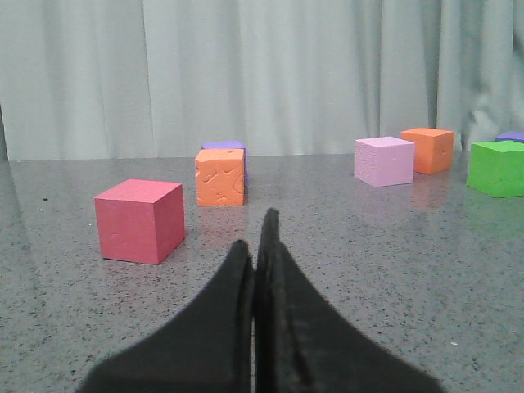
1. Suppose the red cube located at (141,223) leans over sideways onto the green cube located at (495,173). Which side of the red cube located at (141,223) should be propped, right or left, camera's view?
Right.
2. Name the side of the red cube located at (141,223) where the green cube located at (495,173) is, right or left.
Right.
